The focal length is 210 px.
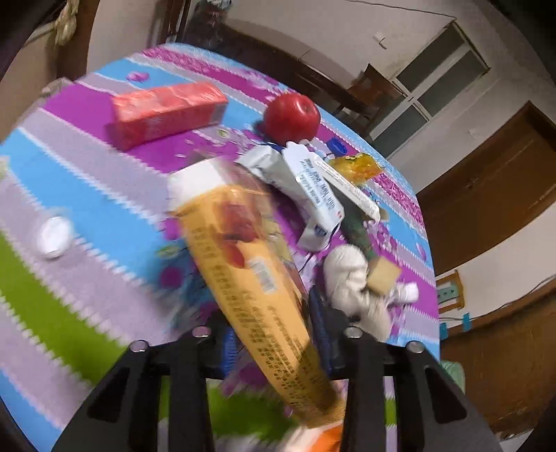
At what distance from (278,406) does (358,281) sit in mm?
140

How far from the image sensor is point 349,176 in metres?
0.288

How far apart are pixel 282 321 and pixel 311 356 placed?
2.5 cm

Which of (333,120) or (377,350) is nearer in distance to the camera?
(377,350)

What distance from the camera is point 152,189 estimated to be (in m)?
0.174

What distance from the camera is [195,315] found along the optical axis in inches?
5.87

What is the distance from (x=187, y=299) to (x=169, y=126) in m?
0.184

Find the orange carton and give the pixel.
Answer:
(322,437)

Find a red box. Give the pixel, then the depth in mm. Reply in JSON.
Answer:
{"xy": [166, 111], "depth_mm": 177}

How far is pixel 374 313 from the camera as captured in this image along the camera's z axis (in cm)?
19.2

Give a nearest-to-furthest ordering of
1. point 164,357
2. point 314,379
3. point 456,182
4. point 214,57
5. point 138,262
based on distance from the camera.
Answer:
1. point 164,357
2. point 314,379
3. point 138,262
4. point 214,57
5. point 456,182

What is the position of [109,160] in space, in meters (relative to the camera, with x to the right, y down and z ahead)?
(-0.173, -0.078, 0.159)

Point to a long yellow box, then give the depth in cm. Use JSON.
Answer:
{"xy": [250, 277], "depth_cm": 8.0}

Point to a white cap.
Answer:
(54, 236)

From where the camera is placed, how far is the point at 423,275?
0.360 m

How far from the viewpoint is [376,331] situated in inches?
7.36

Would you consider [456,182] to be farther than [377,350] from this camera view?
Yes

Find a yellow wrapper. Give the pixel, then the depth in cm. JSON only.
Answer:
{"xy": [354, 164], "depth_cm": 29.5}

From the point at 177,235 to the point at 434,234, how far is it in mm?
2092

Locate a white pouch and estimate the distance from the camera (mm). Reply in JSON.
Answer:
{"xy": [313, 188], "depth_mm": 217}

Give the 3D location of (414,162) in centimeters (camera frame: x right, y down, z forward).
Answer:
(148.7, -80.0, 188.4)

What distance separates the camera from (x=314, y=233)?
21.0 centimetres

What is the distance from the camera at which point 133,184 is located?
0.165 meters
